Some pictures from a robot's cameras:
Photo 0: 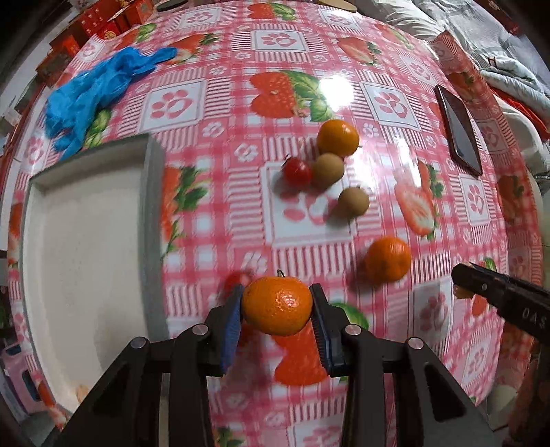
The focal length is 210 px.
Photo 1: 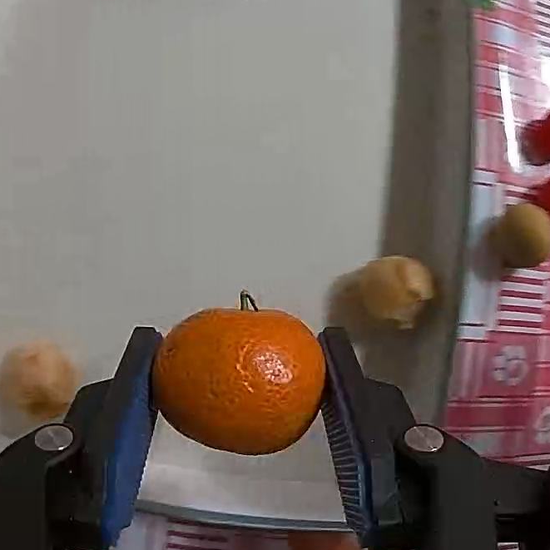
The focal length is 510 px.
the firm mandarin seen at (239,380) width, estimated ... 34 millimeters
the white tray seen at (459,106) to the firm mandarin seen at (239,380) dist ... 143 millimeters
